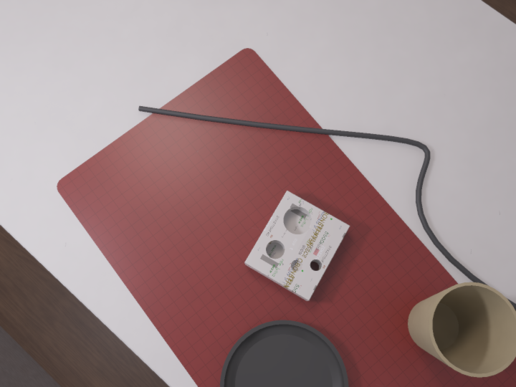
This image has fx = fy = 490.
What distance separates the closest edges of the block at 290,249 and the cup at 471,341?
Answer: About 104 mm.
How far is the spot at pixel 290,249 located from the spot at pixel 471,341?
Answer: About 212 mm.
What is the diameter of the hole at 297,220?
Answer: About 32 mm.
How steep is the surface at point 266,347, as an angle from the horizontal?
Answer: About 0°.
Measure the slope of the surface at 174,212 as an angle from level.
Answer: About 0°.
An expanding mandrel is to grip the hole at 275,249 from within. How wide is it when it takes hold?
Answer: About 21 mm.
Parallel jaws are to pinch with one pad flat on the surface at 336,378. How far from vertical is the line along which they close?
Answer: About 31°.
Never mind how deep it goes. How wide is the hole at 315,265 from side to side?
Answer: About 13 mm.
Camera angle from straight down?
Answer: About 14°.
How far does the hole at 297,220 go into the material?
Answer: About 15 mm.
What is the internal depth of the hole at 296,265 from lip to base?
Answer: About 6 mm.
